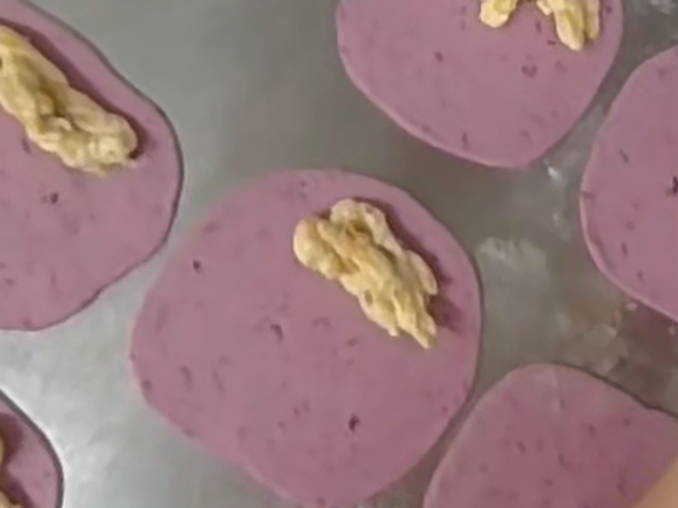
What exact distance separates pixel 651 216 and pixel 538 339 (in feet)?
0.276

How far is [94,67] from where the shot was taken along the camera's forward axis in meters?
0.503

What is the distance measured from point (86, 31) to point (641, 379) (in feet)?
1.029

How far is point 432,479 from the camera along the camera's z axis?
49.6 cm

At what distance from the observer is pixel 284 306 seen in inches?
19.74

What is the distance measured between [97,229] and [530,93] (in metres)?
0.213

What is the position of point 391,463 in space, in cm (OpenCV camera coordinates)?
(2.6, 9.9, 49.8)

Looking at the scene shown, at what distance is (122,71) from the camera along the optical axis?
50.3 cm

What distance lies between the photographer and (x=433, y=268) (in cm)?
49.9

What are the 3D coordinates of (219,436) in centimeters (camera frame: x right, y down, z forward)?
(-5.3, 8.4, 49.9)

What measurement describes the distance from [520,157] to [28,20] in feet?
0.773

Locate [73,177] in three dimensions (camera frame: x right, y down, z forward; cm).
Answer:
(-11.8, -3.6, 50.0)

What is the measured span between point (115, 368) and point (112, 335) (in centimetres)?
1.5

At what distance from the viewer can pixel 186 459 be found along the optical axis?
49.9 centimetres

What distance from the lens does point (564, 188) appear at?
504 mm

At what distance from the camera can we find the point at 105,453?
0.502 metres

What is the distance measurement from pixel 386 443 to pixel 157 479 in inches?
4.10

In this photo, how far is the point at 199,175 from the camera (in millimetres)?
504
